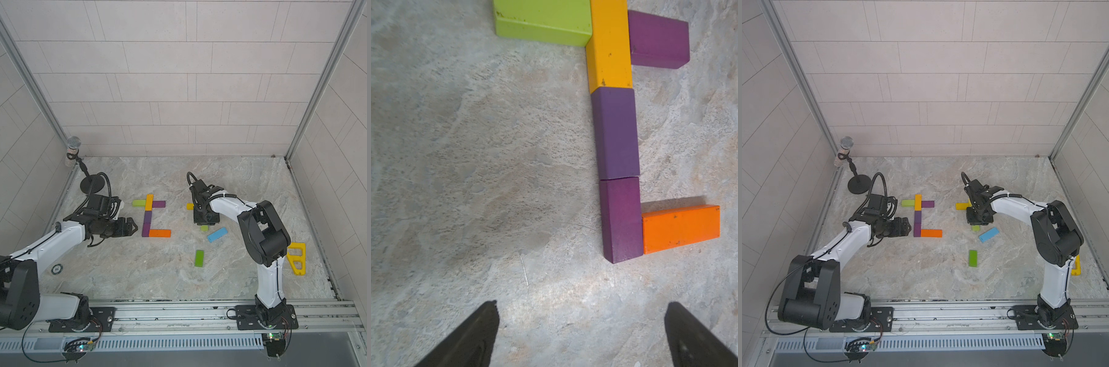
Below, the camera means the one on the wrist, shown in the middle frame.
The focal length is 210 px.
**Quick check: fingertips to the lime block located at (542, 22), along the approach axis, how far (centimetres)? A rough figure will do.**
9 cm more.

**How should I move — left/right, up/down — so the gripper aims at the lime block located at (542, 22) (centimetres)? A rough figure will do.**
You'd go 2 cm left and 12 cm up.

